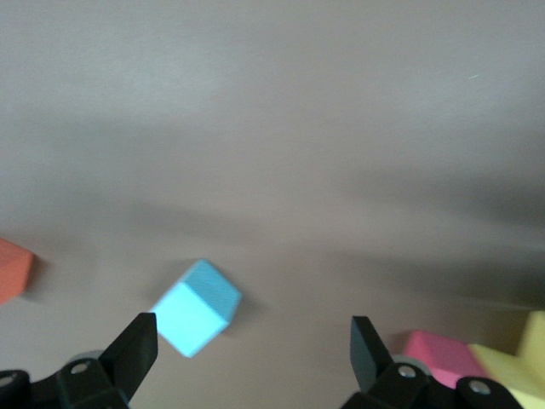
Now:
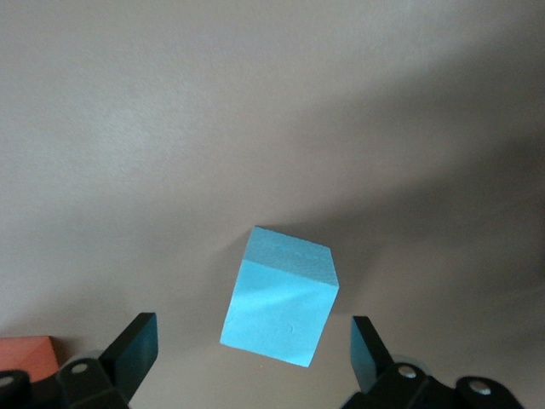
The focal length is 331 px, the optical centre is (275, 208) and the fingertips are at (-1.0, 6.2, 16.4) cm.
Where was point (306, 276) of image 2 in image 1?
[213, 308]
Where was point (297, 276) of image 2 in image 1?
[208, 306]
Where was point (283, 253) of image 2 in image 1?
[210, 286]
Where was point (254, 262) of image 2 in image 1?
[189, 286]
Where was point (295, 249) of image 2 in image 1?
[219, 286]
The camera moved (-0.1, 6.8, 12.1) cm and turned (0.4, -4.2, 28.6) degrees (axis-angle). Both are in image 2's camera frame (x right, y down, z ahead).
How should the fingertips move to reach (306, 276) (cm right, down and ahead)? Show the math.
Same point in image 1: (213, 308)
Lens distortion: small
Corrected for the turn = (213, 308) rotated by (-0.4, 4.2, -28.6) degrees = (292, 321)
Parallax in y = 321 - 276 = 45 px
Pixels from centre = 321 - 208 = 113 px
Depth = (focal length · move down - pixels from centre · move ahead) / parallax = (331 · 6.8 - 113 · 12.1) / 45 = (2250.8 - 1367.3) / 45 = 883.5 / 45 = 19.6 cm
Right of the camera = (x - centre x) · depth / focal length = (306 - 275) · 19.6 / 331 = 1.8 cm
Down from the camera = (y - centre y) · depth / focal length = (276 - 208) · 19.6 / 331 = 4.0 cm
Offset = (right, down, depth) - fingertips = (1.8, 4.0, 19.6) - (-1.0, 6.2, 16.4) = (2.8, -2.2, 3.2) cm
Between the fingers? no
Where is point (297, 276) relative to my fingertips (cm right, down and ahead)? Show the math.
Same point in image 1: (208, 306)
Lens distortion: small
Corrected for the turn = (208, 306) rotated by (-0.4, 4.2, -28.6) degrees = (287, 322)
Parallax in y = 322 - 276 = 46 px
Pixels from centre = 322 - 208 = 114 px
Depth = (focal length · move down - pixels from centre · move ahead) / parallax = (331 · 6.8 - 114 · 12.1) / 46 = (2250.8 - 1379.4) / 46 = 871.4 / 46 = 18.9 cm
Right of the camera = (x - centre x) · depth / focal length = (297 - 275) · 18.9 / 331 = 1.3 cm
Down from the camera = (y - centre y) · depth / focal length = (276 - 208) · 18.9 / 331 = 3.9 cm
Offset = (right, down, depth) - fingertips = (1.3, 3.9, 18.9) - (-1.0, 6.2, 16.4) = (2.3, -2.3, 2.5) cm
Between the fingers? no
